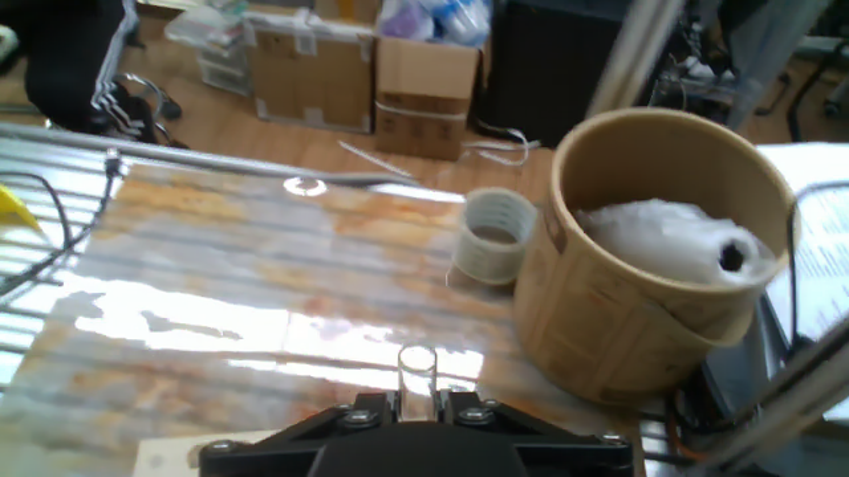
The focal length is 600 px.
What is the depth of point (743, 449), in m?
0.496
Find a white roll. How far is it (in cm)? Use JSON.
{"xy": [499, 213], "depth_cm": 70.2}
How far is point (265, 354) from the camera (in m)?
0.601
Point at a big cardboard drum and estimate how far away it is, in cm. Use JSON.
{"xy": [620, 326], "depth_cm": 48.8}
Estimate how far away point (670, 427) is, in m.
0.593
